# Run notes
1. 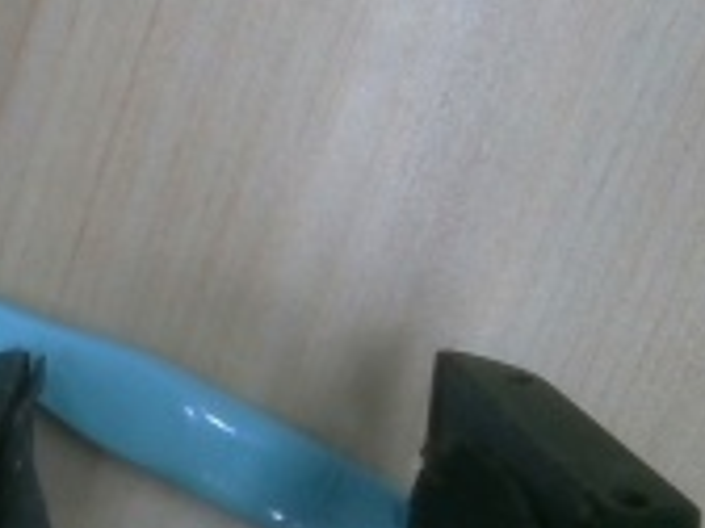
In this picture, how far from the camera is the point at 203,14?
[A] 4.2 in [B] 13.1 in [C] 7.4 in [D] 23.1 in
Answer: [A] 4.2 in
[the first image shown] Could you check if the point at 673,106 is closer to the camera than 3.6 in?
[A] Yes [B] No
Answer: [B] No
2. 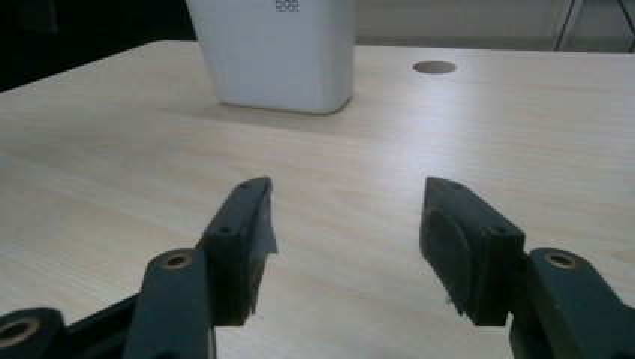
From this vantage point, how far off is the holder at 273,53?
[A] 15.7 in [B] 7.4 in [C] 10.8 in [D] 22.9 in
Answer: [C] 10.8 in
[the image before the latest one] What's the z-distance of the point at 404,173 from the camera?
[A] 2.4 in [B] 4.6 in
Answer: [B] 4.6 in
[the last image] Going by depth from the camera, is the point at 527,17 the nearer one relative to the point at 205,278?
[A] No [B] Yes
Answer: [A] No
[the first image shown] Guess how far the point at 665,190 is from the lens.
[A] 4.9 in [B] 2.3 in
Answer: [A] 4.9 in
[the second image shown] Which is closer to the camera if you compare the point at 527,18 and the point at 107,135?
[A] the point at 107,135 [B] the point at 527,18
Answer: [A] the point at 107,135
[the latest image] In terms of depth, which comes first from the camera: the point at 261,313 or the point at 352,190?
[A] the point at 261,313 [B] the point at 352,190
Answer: [A] the point at 261,313
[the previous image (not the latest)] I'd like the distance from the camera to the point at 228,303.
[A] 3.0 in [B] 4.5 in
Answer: [B] 4.5 in
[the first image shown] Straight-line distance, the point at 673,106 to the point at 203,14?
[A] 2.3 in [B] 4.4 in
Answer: [A] 2.3 in
